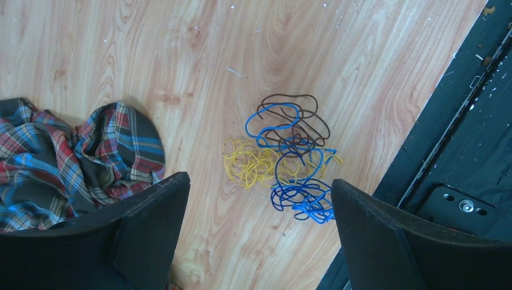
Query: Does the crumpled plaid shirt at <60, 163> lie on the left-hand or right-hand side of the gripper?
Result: left
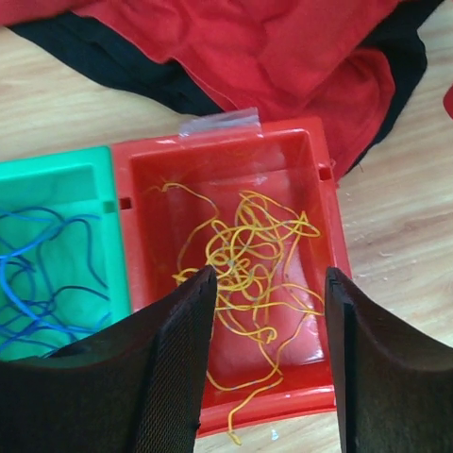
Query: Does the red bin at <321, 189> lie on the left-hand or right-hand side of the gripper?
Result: right
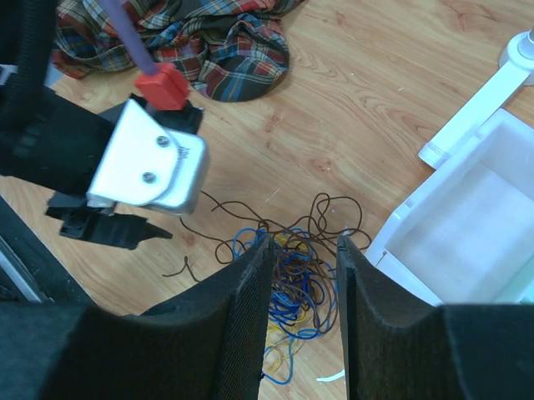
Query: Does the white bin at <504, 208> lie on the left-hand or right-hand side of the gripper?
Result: right
